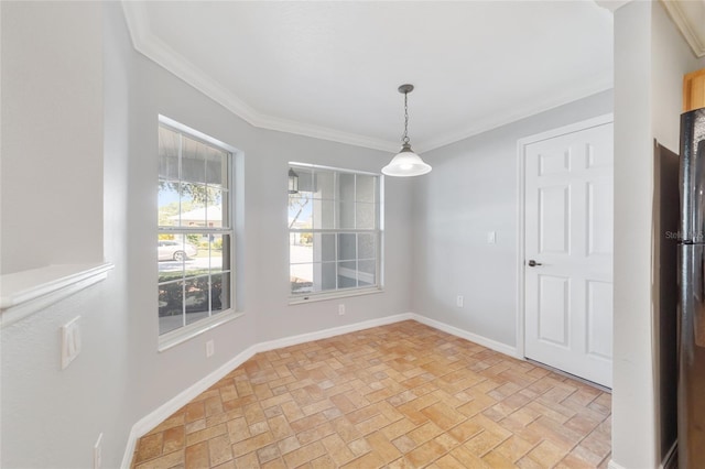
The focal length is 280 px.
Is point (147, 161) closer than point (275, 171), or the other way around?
point (147, 161)

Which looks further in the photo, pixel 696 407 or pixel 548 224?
pixel 548 224

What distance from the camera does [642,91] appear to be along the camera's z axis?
1340mm

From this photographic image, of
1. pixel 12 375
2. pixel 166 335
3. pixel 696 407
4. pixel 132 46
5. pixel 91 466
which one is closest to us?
pixel 12 375

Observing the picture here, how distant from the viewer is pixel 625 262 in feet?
4.60

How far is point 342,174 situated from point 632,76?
2.75 m

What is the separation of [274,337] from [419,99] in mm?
2848

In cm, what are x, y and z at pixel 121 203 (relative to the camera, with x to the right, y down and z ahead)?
(-125, -17, 150)

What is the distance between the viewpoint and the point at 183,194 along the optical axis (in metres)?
2.25

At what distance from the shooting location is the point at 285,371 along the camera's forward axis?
255 centimetres

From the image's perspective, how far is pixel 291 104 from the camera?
8.81 feet

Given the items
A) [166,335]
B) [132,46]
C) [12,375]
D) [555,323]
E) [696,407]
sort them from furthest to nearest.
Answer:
[555,323] > [166,335] > [132,46] > [696,407] > [12,375]

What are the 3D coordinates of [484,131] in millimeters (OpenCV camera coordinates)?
(1483, -1160, 3135)

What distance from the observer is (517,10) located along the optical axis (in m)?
1.56

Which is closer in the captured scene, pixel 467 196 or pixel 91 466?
pixel 91 466

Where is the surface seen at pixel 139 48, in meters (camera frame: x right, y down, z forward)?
(-1.33, -1.16, 1.74)

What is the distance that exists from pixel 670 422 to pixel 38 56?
322cm

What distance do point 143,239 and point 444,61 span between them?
2393mm

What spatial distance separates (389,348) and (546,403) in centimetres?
144

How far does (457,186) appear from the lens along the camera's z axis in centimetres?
343

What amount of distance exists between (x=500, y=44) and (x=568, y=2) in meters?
0.38

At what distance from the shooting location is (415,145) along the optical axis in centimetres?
391

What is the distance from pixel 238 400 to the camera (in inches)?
83.4
